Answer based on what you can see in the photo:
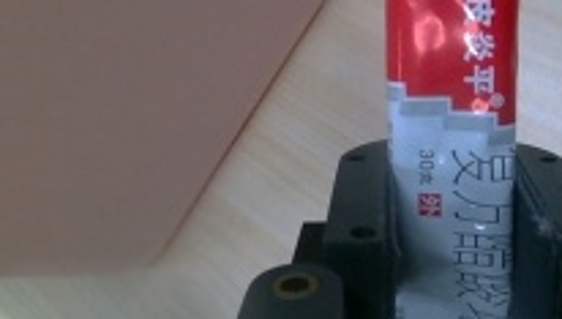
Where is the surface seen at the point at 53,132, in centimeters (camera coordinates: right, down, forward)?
(-5.6, -0.7, 16.2)

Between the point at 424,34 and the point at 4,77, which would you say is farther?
the point at 4,77

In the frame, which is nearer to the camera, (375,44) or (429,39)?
(429,39)

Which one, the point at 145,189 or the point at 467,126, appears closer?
the point at 467,126

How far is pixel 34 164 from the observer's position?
164 millimetres

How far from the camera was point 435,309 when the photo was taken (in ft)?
0.293

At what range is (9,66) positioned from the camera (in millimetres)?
142

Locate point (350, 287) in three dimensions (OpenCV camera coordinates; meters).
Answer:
(0.009, 0.016, 0.076)

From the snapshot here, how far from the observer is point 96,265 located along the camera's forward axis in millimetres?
207

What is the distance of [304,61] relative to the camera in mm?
221

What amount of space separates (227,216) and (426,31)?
0.494 feet

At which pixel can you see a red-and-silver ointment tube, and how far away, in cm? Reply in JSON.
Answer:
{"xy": [451, 167], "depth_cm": 8.7}

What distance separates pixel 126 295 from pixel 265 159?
0.247 feet

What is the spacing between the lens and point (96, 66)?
160 millimetres

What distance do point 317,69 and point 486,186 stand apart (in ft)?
0.453

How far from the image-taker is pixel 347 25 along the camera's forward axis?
8.49 inches

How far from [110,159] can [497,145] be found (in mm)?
127

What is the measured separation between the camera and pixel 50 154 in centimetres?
16.6
